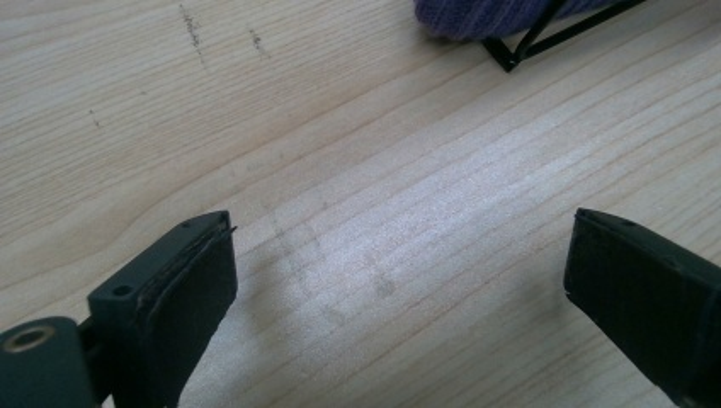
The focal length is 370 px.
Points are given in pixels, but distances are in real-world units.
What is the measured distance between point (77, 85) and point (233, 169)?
73 millimetres

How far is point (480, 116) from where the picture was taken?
12.8 centimetres

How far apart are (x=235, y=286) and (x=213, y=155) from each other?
54 mm

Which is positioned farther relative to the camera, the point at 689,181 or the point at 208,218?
the point at 689,181

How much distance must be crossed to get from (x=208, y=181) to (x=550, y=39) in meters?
0.132

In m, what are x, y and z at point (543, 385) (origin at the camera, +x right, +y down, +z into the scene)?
(0.050, 0.050, 0.101)

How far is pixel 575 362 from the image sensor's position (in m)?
0.102

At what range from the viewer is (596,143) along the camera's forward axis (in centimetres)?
12.3

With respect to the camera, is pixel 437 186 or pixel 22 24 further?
pixel 22 24

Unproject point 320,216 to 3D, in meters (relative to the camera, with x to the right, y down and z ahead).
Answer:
(-0.013, 0.004, 0.119)

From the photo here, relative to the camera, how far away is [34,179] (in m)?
0.127

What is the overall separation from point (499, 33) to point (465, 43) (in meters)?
0.015

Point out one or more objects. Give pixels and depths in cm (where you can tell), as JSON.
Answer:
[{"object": "beanie", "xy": [483, 14]}, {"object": "rack", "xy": [560, 38], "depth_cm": 13.4}]

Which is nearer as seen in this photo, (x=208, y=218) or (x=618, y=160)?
(x=208, y=218)

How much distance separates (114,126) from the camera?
0.434 ft

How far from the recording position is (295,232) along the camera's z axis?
11.8cm

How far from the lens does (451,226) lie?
11.6cm

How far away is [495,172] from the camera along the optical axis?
12.1cm
